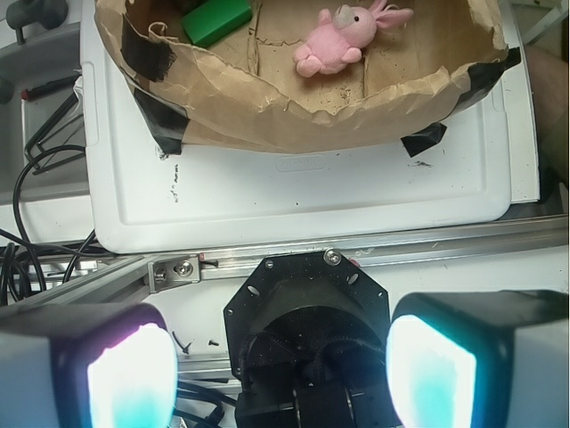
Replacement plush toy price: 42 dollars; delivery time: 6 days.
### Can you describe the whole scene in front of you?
A brown container with black tape on it sits on a white surface and holds a pink plush bunny and a green block. Metal rails and a black mechanical part are below it, and black cables run along the left side. Two gripper fingers with brightly glowing faces show at the bottom of the view.

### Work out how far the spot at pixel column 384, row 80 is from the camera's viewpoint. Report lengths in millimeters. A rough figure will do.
270

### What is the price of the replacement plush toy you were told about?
The replacement plush toy costs 42 dollars.

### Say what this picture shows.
The picture shows a pink plush bunny and a green block in a brown, taped container on a white surface, with your gripper's glowing fingers in the foreground.

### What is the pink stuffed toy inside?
The pink stuffed toy is inside a brown container patched with black tape.

